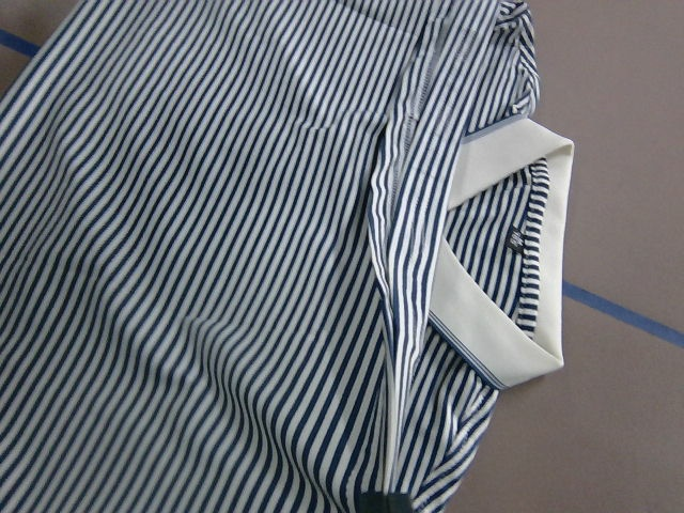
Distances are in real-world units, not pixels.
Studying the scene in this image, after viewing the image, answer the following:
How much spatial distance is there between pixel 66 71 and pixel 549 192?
1.039ft

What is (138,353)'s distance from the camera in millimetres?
251

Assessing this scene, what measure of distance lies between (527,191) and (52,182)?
0.29m

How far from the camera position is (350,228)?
29.4 centimetres

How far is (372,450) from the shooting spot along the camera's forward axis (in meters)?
0.24

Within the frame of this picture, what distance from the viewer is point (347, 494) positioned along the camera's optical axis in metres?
0.23

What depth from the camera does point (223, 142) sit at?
307 millimetres

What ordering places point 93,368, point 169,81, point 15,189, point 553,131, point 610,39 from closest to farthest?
point 93,368 → point 15,189 → point 169,81 → point 553,131 → point 610,39

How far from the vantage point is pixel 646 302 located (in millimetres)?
328

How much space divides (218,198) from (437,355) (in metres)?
0.16

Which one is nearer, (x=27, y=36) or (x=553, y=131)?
(x=27, y=36)

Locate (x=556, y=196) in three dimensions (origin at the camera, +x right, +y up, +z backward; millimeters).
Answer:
(143, 40, -332)

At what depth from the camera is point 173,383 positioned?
24.8 cm

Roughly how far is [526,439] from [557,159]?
188 mm

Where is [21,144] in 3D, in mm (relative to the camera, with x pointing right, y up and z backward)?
(-184, 63, -282)

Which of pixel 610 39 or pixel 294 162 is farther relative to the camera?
pixel 610 39

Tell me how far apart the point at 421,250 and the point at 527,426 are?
117mm

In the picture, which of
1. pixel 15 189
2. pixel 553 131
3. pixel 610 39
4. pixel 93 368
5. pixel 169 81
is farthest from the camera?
pixel 610 39

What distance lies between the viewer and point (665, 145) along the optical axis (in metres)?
0.39

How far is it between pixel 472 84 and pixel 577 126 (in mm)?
93

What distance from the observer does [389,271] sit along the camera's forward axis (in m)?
0.27

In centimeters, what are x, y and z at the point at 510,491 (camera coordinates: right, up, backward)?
(9.0, -12.8, -26.6)

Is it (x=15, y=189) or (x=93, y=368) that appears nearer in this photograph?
(x=93, y=368)
